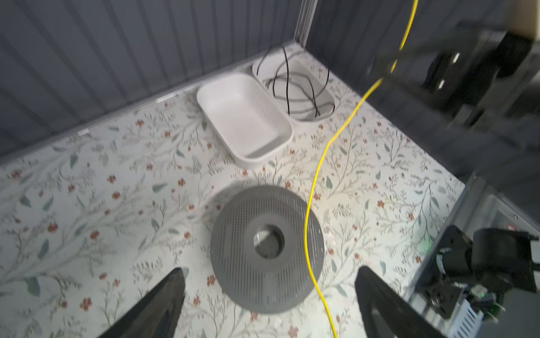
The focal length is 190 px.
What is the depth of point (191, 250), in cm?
36.7
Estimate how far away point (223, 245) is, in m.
0.32
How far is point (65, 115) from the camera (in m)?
0.44
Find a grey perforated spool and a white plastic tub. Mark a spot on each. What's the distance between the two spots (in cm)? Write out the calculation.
Grey perforated spool: pixel (267, 284), depth ≈ 30.2 cm
White plastic tub: pixel (250, 123), depth ≈ 52.1 cm
Difference across the image ≈ 29.2 cm
Depth difference = 52.1 - 30.2 = 21.9 cm
Straight-line distance = √(difference across the image² + depth difference²) = √(29.2² + 21.9²) = 36.5 cm
